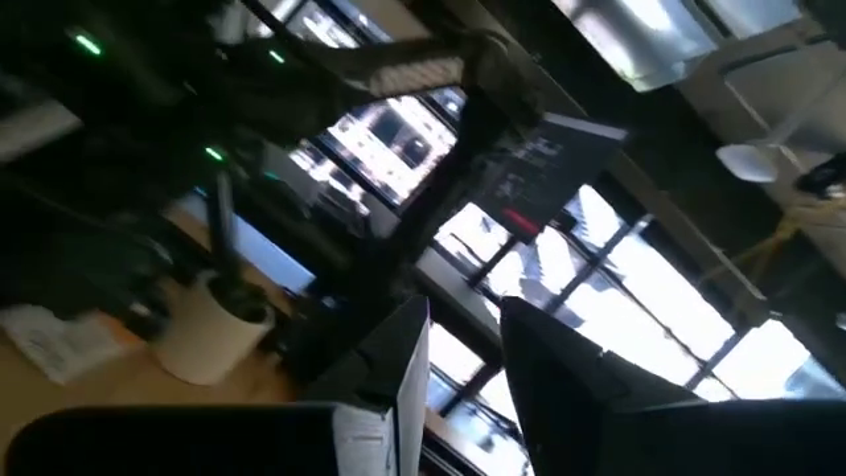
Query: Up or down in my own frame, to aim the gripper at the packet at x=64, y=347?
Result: down
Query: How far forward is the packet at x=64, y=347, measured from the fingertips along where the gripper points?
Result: 166 mm
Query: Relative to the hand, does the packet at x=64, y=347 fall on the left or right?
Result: left
